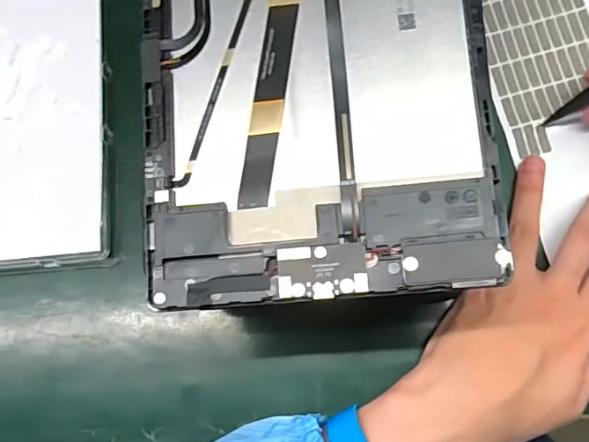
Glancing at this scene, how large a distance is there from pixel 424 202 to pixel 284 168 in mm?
60

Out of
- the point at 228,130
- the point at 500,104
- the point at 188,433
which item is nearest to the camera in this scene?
the point at 228,130

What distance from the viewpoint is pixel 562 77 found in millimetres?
334

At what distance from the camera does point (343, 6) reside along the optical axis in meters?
0.239

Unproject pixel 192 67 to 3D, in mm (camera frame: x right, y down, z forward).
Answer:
(-46, -68, 243)

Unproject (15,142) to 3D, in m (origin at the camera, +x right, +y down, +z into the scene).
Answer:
(-0.190, -0.051, 0.363)

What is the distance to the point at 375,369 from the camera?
29.2 cm

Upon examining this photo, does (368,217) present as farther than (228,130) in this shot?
No

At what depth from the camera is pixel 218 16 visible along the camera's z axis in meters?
0.248

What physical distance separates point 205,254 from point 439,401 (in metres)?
0.139

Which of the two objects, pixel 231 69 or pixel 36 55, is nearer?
pixel 231 69

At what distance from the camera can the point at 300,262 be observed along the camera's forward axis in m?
0.207

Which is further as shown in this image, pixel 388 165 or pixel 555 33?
pixel 555 33

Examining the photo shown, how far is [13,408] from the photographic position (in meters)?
0.314

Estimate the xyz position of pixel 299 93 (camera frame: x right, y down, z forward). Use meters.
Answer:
(0.003, -0.054, 0.231)

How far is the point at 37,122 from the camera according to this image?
0.364 m

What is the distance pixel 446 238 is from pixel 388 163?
41 mm

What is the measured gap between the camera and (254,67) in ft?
0.782

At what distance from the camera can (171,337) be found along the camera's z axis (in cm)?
31.5

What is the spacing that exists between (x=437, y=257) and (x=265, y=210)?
0.073 m

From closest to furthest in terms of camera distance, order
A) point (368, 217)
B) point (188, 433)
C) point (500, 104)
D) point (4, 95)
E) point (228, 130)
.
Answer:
point (368, 217), point (228, 130), point (188, 433), point (500, 104), point (4, 95)

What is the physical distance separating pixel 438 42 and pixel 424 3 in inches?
0.75

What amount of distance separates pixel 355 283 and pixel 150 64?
0.445 ft
